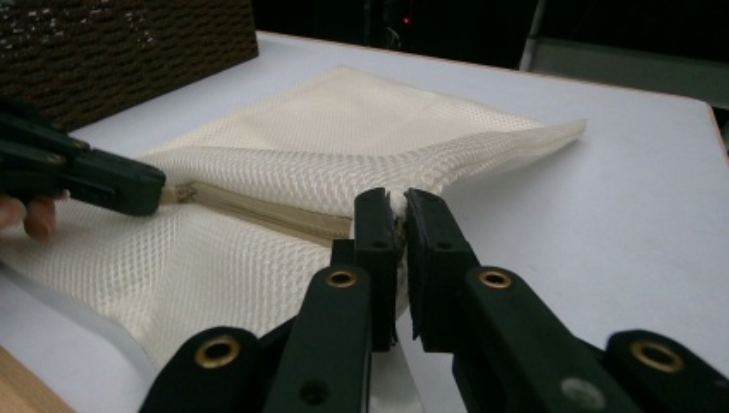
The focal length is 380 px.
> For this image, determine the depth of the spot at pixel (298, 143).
33.2 cm
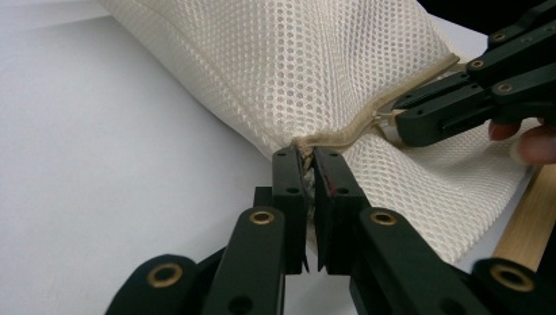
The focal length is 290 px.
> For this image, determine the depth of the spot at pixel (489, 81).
15.4 cm
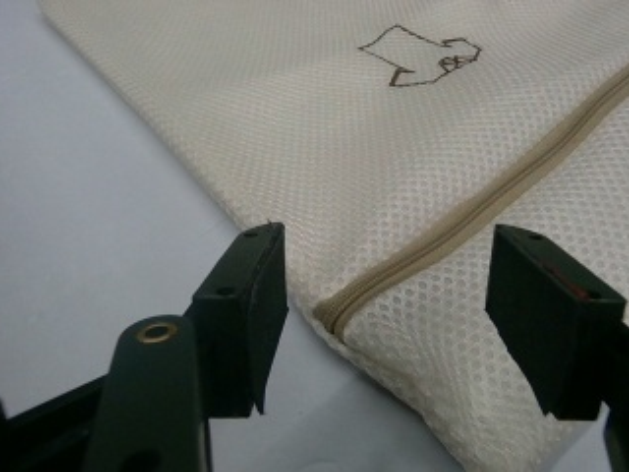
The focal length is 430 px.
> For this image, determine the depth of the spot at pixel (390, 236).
15.3 cm
